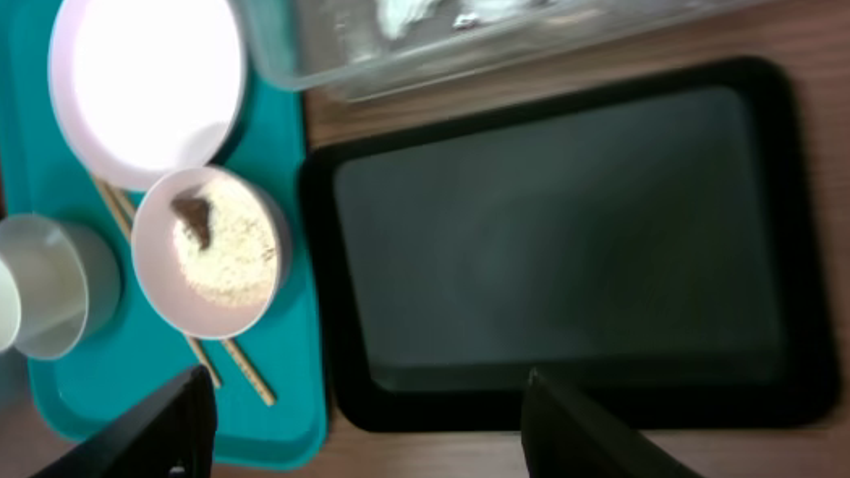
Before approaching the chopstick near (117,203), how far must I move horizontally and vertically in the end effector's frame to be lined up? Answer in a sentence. To line the gripper up with the chopstick near (117,203) in its own frame, it should move 0.211 m left and 0.112 m down.
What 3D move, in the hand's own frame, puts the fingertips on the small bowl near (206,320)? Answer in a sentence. The fingertips will meet the small bowl near (206,320) after a gripper-frame move of 0.113 m left, 0.155 m down and 0.226 m forward.
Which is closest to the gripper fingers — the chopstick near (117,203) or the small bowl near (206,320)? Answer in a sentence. Between the chopstick near (117,203) and the small bowl near (206,320), my fingertips are closest to the small bowl.
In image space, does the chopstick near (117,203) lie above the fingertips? Yes.
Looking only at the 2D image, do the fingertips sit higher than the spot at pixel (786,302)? No.
